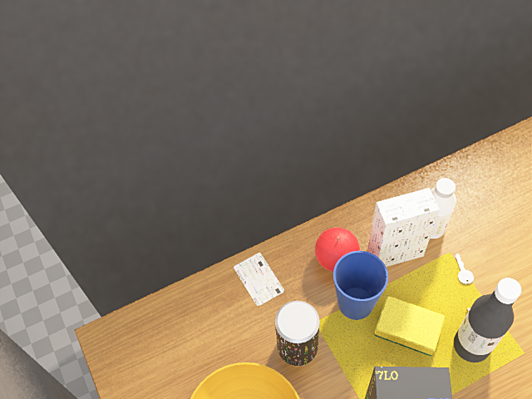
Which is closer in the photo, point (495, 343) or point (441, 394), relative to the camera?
point (441, 394)

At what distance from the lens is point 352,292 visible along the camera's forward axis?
45.69 inches

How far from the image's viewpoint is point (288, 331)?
100.9 cm

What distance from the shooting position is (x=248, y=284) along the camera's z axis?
1.180m

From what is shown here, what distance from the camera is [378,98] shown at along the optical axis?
5.141ft

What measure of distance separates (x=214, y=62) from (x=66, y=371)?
1059mm

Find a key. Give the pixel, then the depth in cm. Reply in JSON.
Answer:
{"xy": [464, 273], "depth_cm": 116.9}

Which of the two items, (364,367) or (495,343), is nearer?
(495,343)

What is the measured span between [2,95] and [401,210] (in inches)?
25.09

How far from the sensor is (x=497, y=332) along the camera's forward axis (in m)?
0.974

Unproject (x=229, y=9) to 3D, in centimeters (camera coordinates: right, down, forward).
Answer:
(-6.0, -31.3, 113.2)

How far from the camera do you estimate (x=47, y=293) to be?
198.0cm

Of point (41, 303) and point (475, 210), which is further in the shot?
point (41, 303)

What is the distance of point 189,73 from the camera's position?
1.209 metres

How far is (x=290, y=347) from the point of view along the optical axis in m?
1.029

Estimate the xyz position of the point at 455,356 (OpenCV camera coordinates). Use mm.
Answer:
(303, 251, 1102)

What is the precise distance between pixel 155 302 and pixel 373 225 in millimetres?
390

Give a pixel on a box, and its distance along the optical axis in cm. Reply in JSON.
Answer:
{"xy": [403, 227], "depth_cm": 106.8}

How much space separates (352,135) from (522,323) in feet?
2.181
